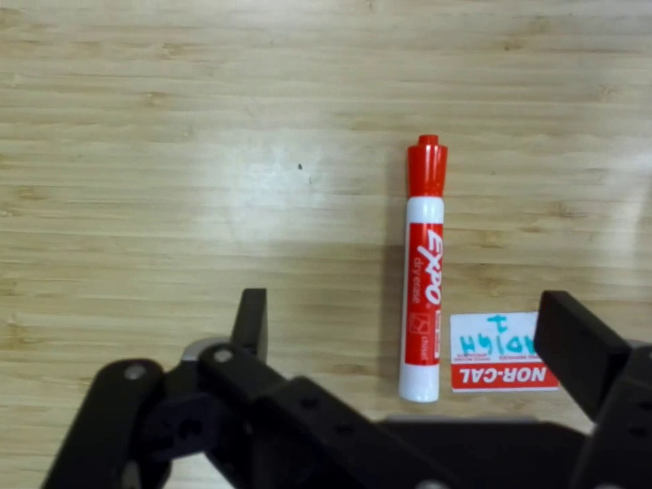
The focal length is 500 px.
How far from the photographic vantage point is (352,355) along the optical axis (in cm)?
24.2

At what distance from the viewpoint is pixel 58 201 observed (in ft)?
0.791

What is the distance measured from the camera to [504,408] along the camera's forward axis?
0.243m

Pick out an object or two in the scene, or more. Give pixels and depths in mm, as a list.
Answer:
- light-wood tabletop [80,238]: 241 mm
- flat white-and-red paper card [499,354]: 241 mm

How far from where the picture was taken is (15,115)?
240 mm

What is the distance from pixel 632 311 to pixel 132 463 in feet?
0.779

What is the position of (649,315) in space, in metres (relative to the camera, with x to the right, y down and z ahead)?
(0.153, 0.034, 0.240)

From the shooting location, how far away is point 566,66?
0.235 metres

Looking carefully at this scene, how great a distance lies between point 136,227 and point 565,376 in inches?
7.60

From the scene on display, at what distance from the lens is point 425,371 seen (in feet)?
0.730

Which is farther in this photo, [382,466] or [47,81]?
[47,81]

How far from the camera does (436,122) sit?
9.34 inches

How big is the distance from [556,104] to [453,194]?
0.063 m

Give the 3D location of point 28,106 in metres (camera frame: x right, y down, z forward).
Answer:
(-0.145, -0.067, 0.240)

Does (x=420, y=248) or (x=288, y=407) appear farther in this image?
(x=420, y=248)

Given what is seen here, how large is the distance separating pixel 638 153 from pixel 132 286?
0.816ft

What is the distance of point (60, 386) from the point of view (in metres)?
0.244

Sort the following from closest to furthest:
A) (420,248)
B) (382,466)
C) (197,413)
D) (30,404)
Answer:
(382,466) < (197,413) < (420,248) < (30,404)
